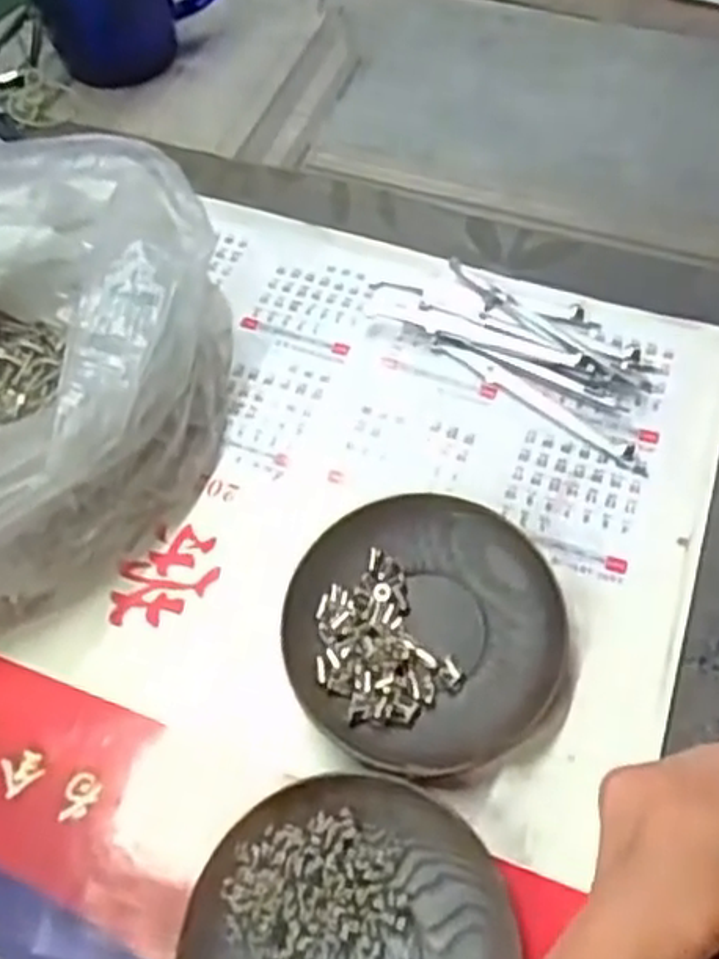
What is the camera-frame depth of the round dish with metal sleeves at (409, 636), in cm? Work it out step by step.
Edge pixels: (280, 636), (570, 636)
Actual span across the view ≈ 12.3 cm
Apparent span = 570 - 280 = 290 px
Focal length ≈ 950 px
Distance = focal length × actual span / apparent span = 950 × 12.3 / 290 = 40.3 cm
